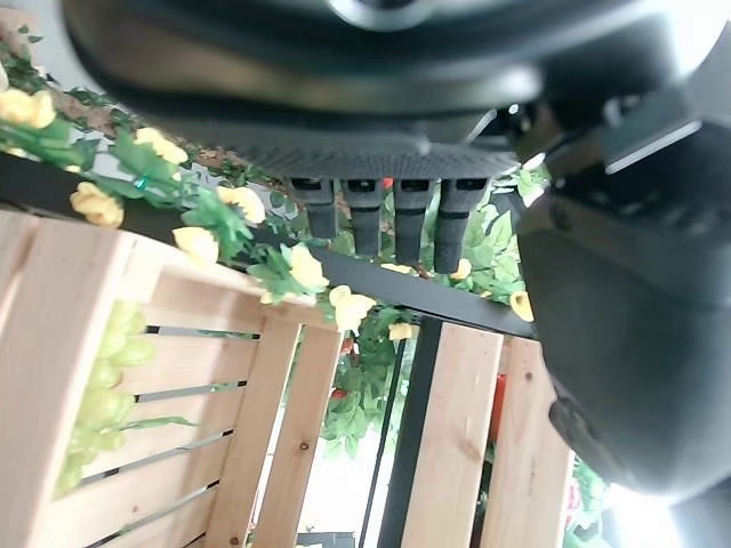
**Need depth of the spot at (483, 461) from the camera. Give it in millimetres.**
Approximately 314 mm

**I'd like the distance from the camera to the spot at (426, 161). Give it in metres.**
Approximately 0.066 m

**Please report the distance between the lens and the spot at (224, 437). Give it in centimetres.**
Approximately 49.3 cm

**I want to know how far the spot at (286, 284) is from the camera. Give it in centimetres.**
Approximately 28.1 cm

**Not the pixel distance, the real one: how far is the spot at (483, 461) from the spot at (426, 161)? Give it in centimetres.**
Approximately 31.8 cm

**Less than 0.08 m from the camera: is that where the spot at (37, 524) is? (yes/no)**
No

